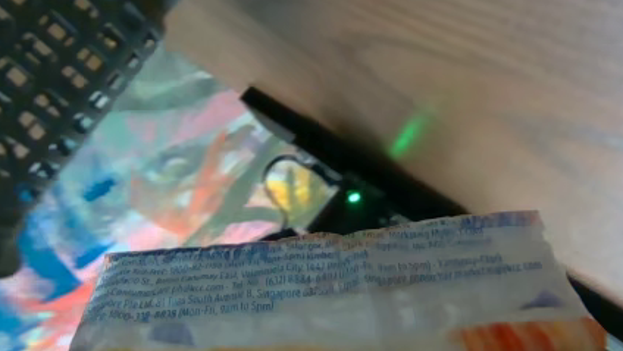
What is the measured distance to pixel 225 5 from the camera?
36.5 centimetres

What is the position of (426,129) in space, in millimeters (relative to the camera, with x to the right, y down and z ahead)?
(71, -28, 291)

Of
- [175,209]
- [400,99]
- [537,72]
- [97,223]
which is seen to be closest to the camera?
[537,72]

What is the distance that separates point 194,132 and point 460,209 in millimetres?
737

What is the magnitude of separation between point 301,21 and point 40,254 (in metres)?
0.830

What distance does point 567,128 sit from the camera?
0.616 ft

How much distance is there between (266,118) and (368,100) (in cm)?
22.1

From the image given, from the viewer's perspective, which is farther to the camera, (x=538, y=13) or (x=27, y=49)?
(x=27, y=49)

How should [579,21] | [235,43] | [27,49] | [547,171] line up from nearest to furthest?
[579,21], [547,171], [27,49], [235,43]

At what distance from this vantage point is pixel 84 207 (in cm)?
91.9

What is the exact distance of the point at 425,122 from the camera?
28.4 centimetres

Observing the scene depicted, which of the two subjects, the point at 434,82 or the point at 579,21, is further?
the point at 434,82

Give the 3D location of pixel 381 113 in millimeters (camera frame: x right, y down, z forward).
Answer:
(48, -42, 323)

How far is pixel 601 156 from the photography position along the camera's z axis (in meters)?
0.188

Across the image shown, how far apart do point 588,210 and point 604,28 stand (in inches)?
4.87

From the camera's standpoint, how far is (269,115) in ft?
1.708

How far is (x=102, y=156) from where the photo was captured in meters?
0.898

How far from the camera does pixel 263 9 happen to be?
31.7 centimetres

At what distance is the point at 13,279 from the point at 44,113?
2.214ft

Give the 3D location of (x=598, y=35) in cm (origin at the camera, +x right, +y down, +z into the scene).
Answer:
(8.6, -4.2, 14.0)

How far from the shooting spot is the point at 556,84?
17.1 centimetres

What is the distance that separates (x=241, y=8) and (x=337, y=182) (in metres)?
0.203

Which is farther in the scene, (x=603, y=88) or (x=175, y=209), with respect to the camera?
(x=175, y=209)
